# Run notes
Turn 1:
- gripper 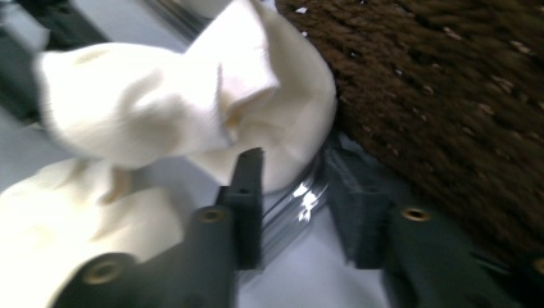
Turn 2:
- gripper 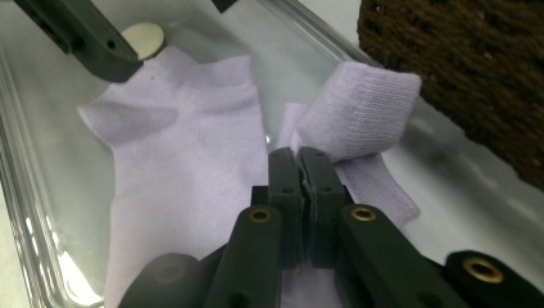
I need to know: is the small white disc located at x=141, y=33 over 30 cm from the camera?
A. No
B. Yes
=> A
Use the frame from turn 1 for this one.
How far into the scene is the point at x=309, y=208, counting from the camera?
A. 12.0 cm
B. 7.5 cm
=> A
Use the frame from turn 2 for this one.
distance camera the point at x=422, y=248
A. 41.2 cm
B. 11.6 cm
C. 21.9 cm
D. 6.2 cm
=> B
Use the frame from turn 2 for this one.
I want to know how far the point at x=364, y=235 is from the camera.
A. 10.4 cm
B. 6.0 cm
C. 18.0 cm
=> B
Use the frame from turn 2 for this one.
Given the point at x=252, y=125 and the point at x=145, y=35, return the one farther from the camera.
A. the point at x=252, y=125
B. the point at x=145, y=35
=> B
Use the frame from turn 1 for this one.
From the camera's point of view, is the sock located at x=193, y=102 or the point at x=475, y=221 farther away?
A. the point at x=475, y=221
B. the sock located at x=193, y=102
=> A
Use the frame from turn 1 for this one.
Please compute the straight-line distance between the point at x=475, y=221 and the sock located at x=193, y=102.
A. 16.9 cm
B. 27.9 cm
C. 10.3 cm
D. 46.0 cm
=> C
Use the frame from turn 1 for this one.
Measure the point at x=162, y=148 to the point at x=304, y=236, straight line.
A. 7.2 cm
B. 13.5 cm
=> A
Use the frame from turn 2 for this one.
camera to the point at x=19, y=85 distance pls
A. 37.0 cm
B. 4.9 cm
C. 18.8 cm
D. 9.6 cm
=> C
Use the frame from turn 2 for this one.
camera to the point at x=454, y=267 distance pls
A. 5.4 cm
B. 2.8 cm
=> A
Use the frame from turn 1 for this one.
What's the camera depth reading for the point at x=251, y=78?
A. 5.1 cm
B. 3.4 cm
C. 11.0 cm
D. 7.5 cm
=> D
